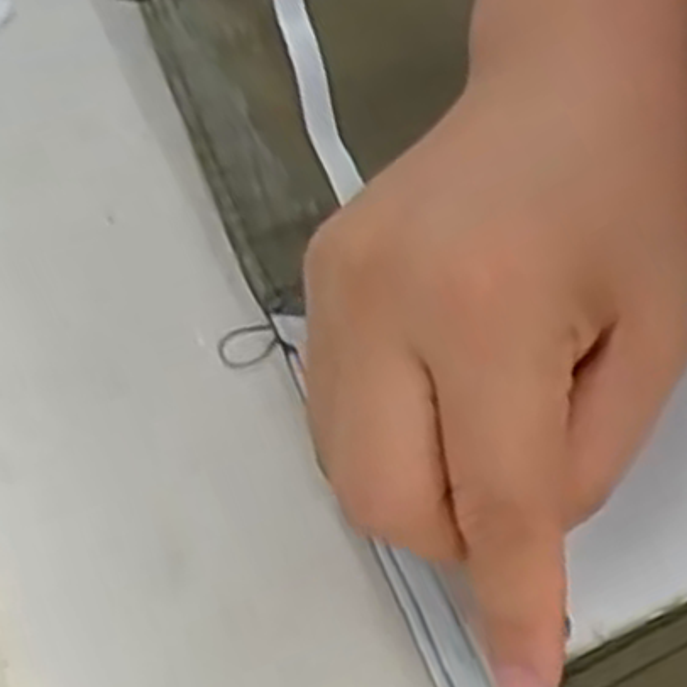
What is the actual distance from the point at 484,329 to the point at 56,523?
11.7 cm

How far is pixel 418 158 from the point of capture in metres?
0.250

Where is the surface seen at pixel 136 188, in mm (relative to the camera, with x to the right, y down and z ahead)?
(-52, -40, 304)

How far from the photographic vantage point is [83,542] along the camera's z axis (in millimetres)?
271

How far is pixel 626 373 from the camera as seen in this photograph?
0.732ft

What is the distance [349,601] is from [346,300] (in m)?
0.074

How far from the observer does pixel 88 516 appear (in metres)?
0.274

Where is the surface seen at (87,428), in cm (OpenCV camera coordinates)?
(-5.8, 1.8, 28.2)

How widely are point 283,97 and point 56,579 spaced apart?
5.13 inches

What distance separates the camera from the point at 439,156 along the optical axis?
242 mm

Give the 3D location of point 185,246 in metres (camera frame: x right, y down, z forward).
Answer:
(-0.039, -0.025, 0.298)

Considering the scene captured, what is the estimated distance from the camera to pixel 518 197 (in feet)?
0.702

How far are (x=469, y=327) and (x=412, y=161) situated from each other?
0.060 meters

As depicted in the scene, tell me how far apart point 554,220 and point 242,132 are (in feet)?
0.398

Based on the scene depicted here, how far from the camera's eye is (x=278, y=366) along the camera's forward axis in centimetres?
28.6

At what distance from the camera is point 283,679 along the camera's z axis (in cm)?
25.8

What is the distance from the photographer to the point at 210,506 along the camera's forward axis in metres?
0.272

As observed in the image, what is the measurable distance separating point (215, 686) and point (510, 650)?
2.52 inches
